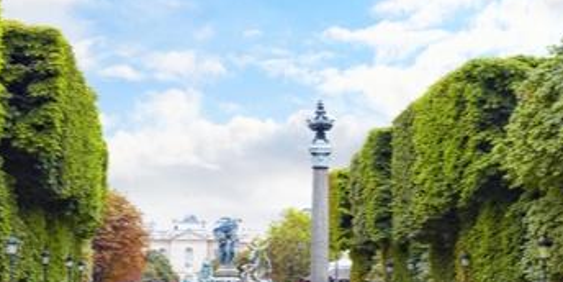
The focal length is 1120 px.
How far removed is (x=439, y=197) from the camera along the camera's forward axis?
5186cm

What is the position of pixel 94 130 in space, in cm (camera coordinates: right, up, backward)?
(-956, 55, -5665)

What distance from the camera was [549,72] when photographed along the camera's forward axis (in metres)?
35.3

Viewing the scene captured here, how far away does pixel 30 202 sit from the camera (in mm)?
48173

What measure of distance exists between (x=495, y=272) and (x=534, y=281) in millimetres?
6691

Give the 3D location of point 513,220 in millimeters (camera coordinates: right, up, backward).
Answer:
(9534, -3295, -46520)

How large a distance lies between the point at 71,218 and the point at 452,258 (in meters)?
19.3

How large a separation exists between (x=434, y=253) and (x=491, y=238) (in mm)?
10370

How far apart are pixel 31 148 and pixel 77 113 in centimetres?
616

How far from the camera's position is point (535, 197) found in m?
46.5

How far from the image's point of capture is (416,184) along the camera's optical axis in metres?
55.5

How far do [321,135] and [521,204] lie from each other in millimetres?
18434

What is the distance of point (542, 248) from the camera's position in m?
36.5

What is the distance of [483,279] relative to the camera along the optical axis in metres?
49.1

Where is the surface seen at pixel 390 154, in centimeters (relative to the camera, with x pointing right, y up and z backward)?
(644, -85, -6680)

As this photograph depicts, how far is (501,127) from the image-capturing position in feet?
157

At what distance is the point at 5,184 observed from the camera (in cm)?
4391
